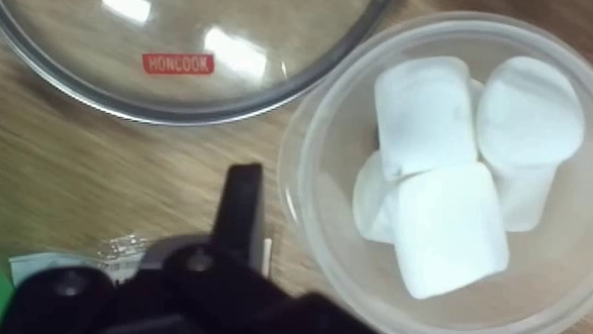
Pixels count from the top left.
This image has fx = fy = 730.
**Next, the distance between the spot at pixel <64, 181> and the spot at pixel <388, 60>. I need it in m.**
0.147 m

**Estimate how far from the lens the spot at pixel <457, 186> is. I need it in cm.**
18.3 cm

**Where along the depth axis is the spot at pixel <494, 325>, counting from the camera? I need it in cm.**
20.4 cm

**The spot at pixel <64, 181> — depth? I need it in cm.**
28.0 cm

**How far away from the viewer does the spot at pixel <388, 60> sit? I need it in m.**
0.191 m

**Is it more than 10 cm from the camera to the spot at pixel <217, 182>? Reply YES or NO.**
YES

